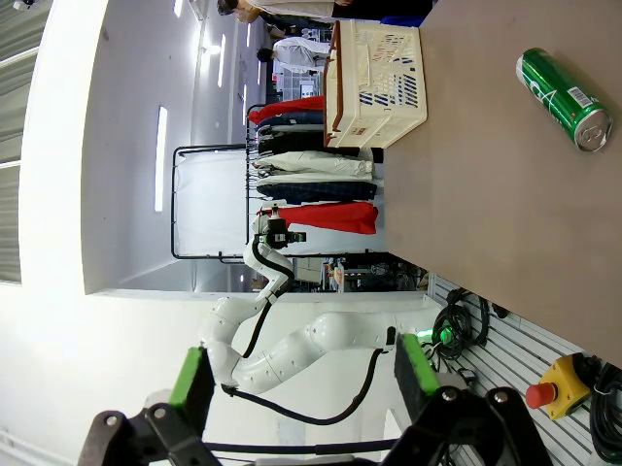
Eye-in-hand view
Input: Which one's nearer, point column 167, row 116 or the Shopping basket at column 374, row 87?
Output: Shopping basket at column 374, row 87
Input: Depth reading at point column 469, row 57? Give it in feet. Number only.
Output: 1.7
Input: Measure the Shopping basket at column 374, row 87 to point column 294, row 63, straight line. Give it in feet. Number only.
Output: 13.7
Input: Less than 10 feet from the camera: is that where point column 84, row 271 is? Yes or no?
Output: yes
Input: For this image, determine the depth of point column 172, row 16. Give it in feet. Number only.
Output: 10.0
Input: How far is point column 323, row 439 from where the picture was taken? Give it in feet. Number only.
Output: 7.0
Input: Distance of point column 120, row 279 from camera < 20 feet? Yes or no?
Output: yes
